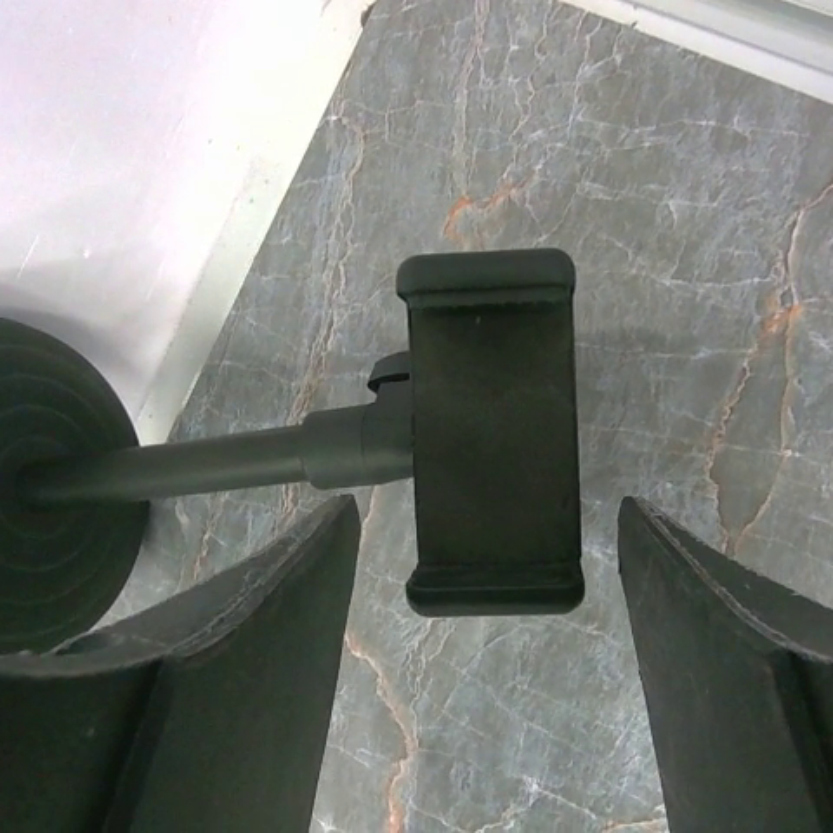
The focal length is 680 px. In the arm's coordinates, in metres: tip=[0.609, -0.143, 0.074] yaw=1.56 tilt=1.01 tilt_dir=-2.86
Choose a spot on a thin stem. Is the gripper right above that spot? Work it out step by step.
Thin stem: at (223, 464)
Going straight down, the gripper lands at: (488, 512)
Gap right in the picture ≈ -0.086 m
Gap up in the picture ≈ 0.012 m
Picture right, in the arm's axes = (cos(yaw), sin(yaw)) = (cos(1.56), sin(1.56)) = (0.011, 1.000)
Picture up, in the arm's axes = (-sin(yaw), cos(yaw)) = (-1.000, 0.011)
Move = gap right × picture right + gap up × picture up = -0.086 × (0.011, 1.000) + 0.012 × (-1.000, 0.011) = (-0.013, -0.086) m
Target = tip + move = (0.609, -0.143) + (-0.013, -0.086) = (0.596, -0.229) m
Distance to move = √((-0.013)² + (-0.086)²) = 0.087 m
Lined up (within 0.02 m)? 0.087 ≥ 0.02, so no
